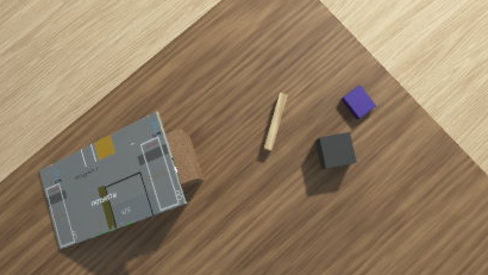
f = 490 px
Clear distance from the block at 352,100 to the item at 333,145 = 30 millimeters
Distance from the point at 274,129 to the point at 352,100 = 122 millimeters
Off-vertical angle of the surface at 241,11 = 90°
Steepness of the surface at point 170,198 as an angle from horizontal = 33°
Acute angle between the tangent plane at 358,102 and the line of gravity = 89°
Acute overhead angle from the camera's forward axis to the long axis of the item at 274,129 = 19°
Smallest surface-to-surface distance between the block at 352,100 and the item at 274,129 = 80 millimeters
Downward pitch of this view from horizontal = 84°
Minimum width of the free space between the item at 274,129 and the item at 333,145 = 58 millimeters
